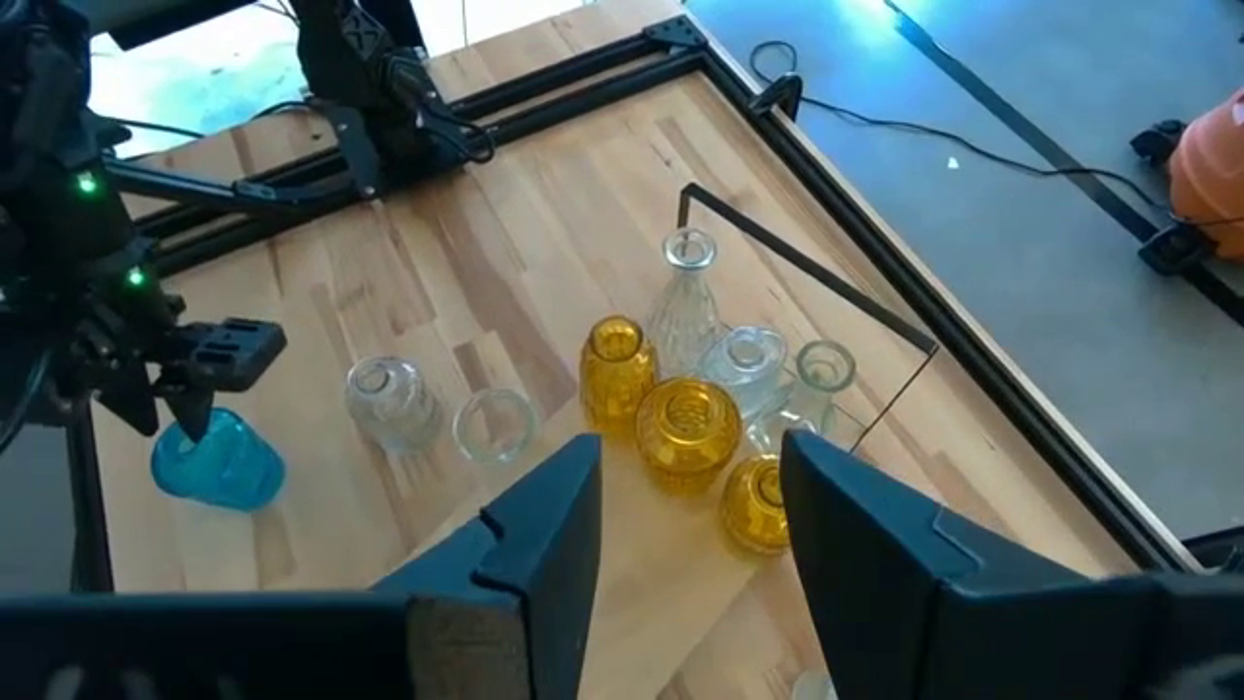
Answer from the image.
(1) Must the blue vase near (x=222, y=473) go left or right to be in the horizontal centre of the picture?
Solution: right
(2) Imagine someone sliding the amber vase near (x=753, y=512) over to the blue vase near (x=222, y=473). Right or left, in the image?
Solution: left
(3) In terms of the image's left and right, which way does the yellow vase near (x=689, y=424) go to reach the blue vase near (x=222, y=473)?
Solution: left
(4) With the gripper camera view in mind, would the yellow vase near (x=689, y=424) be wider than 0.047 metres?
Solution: yep
